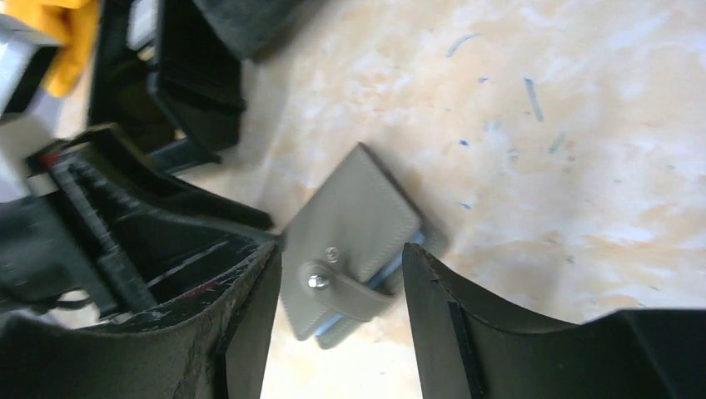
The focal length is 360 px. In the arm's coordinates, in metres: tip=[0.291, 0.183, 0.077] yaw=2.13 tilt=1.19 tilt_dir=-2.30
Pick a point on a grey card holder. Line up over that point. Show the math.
Grey card holder: pixel (351, 228)
Where the gripper would land: (394, 258)
Offset right in the image ~ -0.026 m
Offset up in the image ~ 0.019 m
Image right, in the arm's axes = (cos(yaw), sin(yaw)) = (cos(2.13), sin(2.13)) = (-0.531, 0.848)
Image up, in the arm's axes = (-sin(yaw), cos(yaw)) = (-0.848, -0.531)
Move = offset right * image right + offset up * image up = -0.026 * (-0.531, 0.848) + 0.019 * (-0.848, -0.531) = (-0.002, -0.032) m
Target = tip + move = (0.291, 0.183) + (-0.002, -0.032) = (0.289, 0.151) m
Length of the move = sqrt((-0.002)**2 + (-0.032)**2) = 0.032 m
Already lined up (within 0.02 m)? 0.032 >= 0.02, so no
